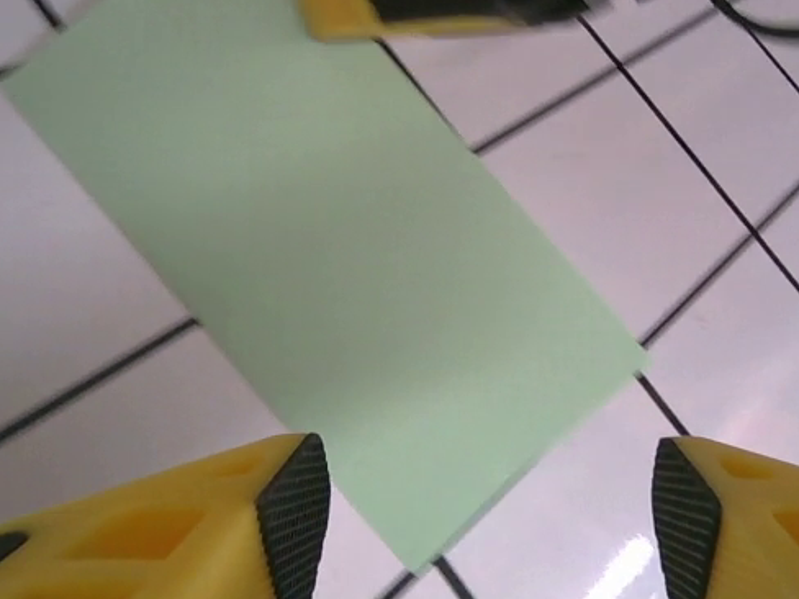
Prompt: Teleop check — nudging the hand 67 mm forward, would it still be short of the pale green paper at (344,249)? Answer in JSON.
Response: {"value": true}

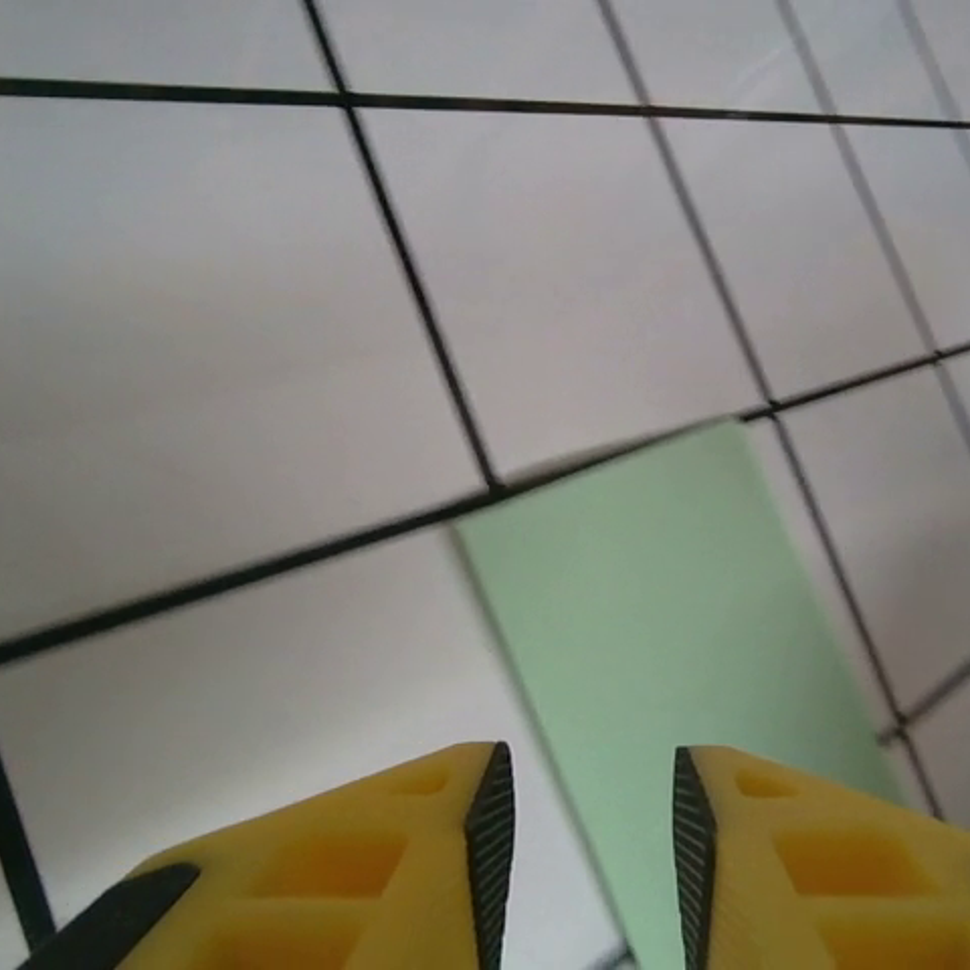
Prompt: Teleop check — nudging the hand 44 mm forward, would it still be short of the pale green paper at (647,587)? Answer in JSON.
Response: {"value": true}

